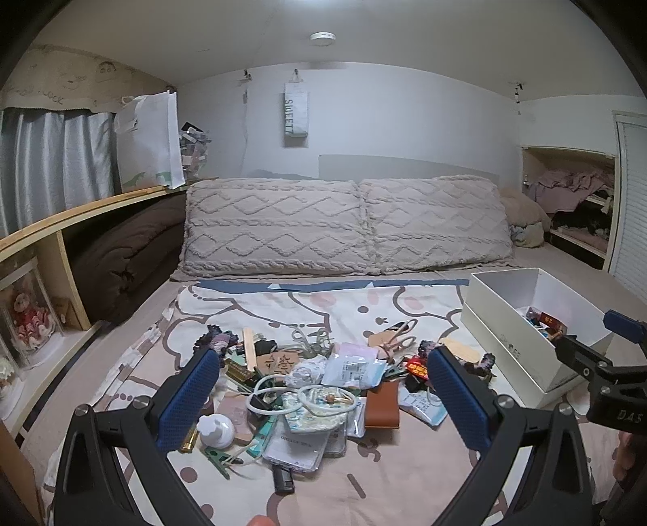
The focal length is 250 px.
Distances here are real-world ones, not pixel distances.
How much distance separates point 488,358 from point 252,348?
1.390 ft

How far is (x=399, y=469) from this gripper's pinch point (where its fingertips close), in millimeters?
235

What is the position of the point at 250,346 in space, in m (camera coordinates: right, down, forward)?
(-0.128, 0.125, 0.424)

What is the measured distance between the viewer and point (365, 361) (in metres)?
0.372

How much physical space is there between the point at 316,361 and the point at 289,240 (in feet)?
1.618

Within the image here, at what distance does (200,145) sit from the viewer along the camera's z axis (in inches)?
33.91

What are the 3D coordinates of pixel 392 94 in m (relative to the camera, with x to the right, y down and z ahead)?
(0.390, -1.004, 1.046)

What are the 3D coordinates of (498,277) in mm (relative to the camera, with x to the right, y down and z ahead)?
(422, 1, 482)

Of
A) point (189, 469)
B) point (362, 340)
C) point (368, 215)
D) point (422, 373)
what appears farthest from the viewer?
point (368, 215)

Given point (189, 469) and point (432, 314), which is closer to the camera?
point (189, 469)

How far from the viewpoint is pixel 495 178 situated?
1224mm

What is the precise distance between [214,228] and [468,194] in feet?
3.282

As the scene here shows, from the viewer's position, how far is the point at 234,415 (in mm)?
288

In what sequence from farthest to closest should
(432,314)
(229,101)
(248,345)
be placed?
1. (229,101)
2. (432,314)
3. (248,345)

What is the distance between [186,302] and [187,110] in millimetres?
1241

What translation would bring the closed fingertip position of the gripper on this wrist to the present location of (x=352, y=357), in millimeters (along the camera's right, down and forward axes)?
(52, 96, 261)

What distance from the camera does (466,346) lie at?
1.301 feet

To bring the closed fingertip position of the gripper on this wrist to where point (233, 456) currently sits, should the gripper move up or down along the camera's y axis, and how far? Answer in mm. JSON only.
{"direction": "down", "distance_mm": 183}

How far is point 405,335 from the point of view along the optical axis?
0.471m

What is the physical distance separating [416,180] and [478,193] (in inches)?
11.55

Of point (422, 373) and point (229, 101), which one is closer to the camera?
point (422, 373)

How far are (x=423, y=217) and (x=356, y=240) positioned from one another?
281 mm

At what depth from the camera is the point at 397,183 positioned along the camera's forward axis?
90.8 cm

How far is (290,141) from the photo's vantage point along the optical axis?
3.806ft

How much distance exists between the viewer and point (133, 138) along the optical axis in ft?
1.976

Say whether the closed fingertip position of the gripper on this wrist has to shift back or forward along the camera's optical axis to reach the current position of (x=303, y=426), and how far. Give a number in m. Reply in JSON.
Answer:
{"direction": "forward", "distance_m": 0.114}

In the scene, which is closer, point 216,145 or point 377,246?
point 377,246
